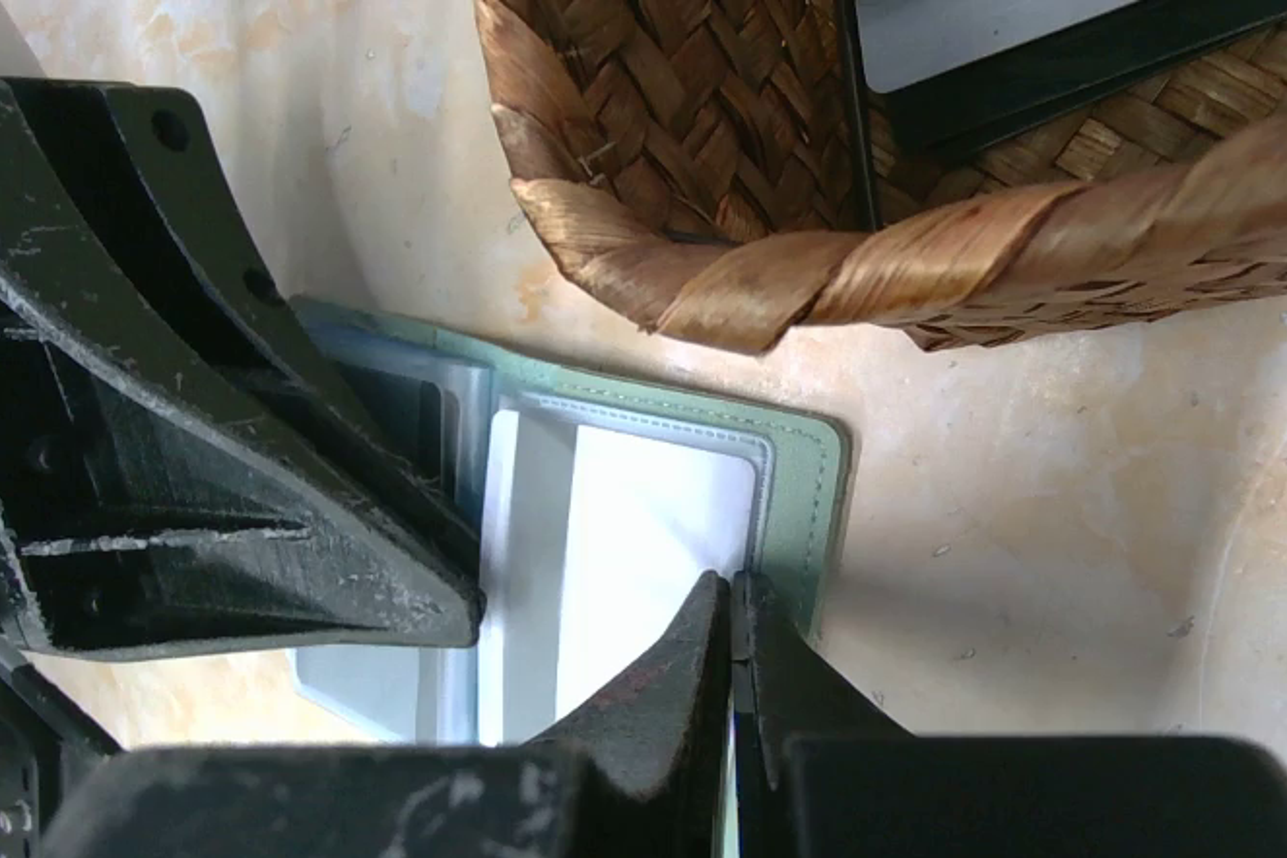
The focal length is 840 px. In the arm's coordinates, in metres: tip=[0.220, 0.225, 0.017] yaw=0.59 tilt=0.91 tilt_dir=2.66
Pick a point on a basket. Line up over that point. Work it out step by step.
Basket: at (1276, 173)
Where the gripper would land: (758, 579)
Gap right in the image ≈ 0.078 m
Gap up in the image ≈ 0.045 m
Image right, in the arm's axes = (cos(yaw), sin(yaw)) = (cos(0.59), sin(0.59)) = (0.831, 0.556)
Image up, in the arm's axes = (-sin(yaw), cos(yaw)) = (-0.556, 0.831)
Move = gap right × image right + gap up × image up = 0.078 × (0.831, 0.556) + 0.045 × (-0.556, 0.831) = (0.040, 0.081) m
Target = tip + move = (0.220, 0.225) + (0.040, 0.081) = (0.260, 0.306) m
Length of the move = √(0.040² + 0.081²) = 0.090 m
Lined up to begin with (within 0.02 m)? 0.090 ≥ 0.02, so no
